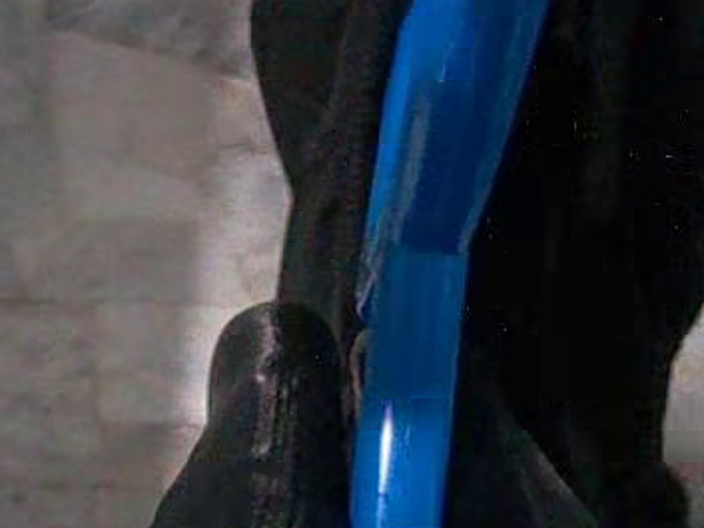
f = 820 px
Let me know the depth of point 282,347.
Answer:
77 mm
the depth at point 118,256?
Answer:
921 mm
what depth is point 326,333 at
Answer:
83 mm
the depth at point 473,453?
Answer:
67 mm
